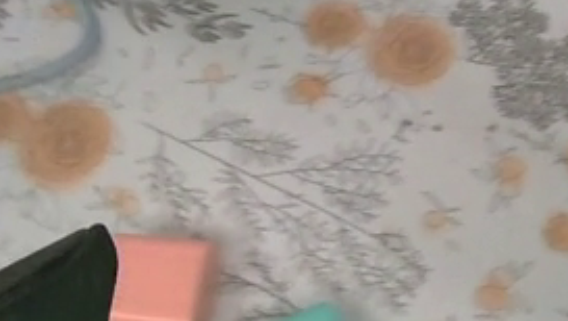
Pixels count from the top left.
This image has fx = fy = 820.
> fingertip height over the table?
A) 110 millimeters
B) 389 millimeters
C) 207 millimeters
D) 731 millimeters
C)
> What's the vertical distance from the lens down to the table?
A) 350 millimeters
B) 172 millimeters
A)
